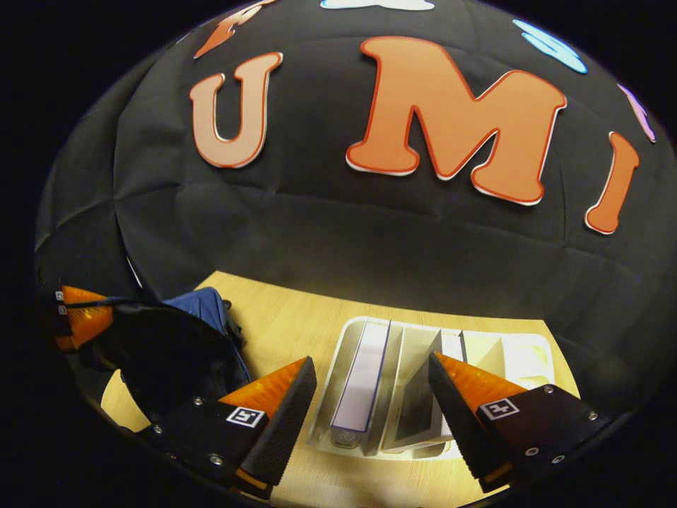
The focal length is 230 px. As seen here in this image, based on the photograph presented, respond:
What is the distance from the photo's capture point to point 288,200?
1.481 feet

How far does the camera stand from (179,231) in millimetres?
619

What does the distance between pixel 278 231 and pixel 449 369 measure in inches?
18.82

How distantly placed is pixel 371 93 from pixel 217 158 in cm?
37.4

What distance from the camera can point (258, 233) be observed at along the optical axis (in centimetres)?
54.1

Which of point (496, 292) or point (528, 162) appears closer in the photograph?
point (528, 162)

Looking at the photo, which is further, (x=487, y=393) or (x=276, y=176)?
(x=276, y=176)

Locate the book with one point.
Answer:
(362, 375)

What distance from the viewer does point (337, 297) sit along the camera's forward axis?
0.621 meters

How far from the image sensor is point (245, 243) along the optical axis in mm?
578

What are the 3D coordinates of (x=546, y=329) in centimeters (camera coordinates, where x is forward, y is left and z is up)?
(43.4, -62.7, -26.1)

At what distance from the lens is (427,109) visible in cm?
25.8

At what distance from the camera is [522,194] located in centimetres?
28.6

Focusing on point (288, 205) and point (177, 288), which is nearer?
point (288, 205)

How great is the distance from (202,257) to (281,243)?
1.184ft

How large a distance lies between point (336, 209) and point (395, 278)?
0.760ft

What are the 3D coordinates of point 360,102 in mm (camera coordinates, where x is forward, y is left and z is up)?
(287, -26, 276)

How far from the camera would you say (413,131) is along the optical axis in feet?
0.959
